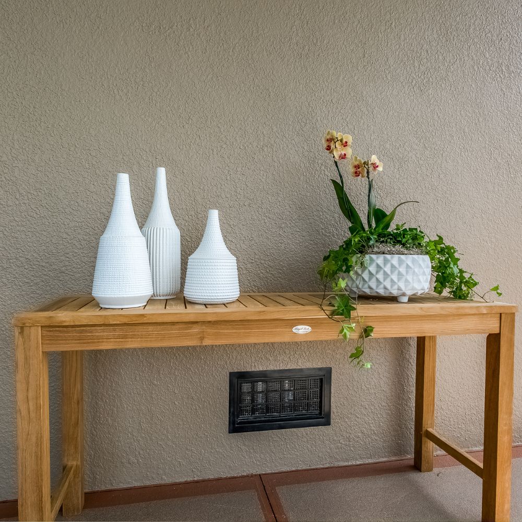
How far is the faceted planter bowl at (x=392, y=276) from me, looking through this camera, in metres? No need to be exact. Digits only.
1.6

Tell me the distance from the viewpoint to the table apron at (x=254, y=332). I need it in metres. No need to be exact. Digits only.
1.5

Tell which is farther away: the spot at (x=125, y=315) or the spot at (x=161, y=229).
spot at (x=161, y=229)

The spot at (x=314, y=45) and the slatted table top at (x=243, y=310): which of them is farther from the lens?
spot at (x=314, y=45)

Report the depth value at the tall white vase at (x=122, y=256). I need it in metres. No need to be exact. Digits only.
1.5

